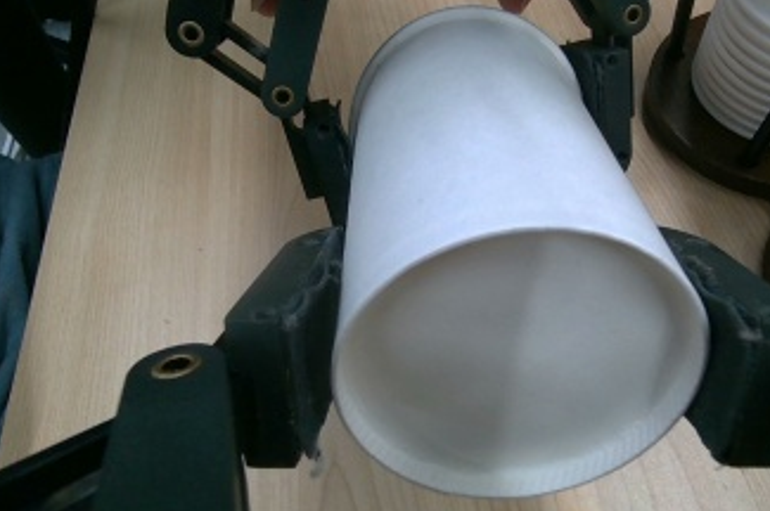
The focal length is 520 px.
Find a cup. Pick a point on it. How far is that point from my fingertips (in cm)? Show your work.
Where the fingertips would meet: at (492, 266), depth: about 11.2 cm
Cup: at (520, 348), depth: about 7.3 cm
Ahead = object depth - fingertip depth = 7.3 - 11.2 = -3.9 cm
Right of the fingertips: about 0.1 cm
Down from the fingertips: about 0.9 cm
Distance = sqrt(ahead^2 + right^2 + down^2) = sqrt((-3.9)^2 + 0.1^2 + 0.9^2) = 4.0 cm
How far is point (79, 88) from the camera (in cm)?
29.1
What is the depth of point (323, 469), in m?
0.176
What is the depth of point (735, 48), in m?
0.188
